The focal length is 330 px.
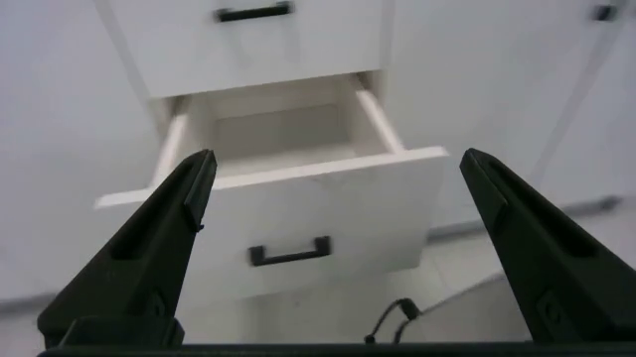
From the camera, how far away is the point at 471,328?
1.733 feet

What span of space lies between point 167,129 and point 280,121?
25.5 cm

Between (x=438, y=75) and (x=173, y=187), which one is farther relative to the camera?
(x=438, y=75)

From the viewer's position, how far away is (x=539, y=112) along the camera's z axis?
624 mm

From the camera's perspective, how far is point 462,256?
0.858 metres

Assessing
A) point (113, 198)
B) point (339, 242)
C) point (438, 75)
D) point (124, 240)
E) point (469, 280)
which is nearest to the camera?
point (124, 240)

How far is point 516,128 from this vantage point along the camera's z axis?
2.098 feet

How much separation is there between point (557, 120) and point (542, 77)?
0.408 ft

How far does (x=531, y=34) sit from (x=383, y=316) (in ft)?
2.049

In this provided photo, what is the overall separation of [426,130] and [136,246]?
1.933ft

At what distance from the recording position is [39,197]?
56.9cm

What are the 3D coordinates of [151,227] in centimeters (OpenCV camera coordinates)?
(-4.6, 1.2, 9.2)

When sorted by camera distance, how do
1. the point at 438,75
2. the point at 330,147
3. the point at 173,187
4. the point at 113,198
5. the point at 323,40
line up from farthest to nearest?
1. the point at 330,147
2. the point at 438,75
3. the point at 323,40
4. the point at 113,198
5. the point at 173,187

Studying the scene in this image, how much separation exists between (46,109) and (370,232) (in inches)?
19.58

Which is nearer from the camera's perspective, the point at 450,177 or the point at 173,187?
the point at 173,187

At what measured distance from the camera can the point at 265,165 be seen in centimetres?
63.0

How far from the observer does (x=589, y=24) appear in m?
0.528

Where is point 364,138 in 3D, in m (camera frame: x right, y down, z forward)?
(0.082, -0.079, 0.552)

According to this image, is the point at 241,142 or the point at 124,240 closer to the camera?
the point at 124,240

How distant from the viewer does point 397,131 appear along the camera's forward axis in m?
0.596

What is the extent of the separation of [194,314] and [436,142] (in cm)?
66.5

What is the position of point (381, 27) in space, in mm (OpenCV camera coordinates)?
(96, -232, 475)

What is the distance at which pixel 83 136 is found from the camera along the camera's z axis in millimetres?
510
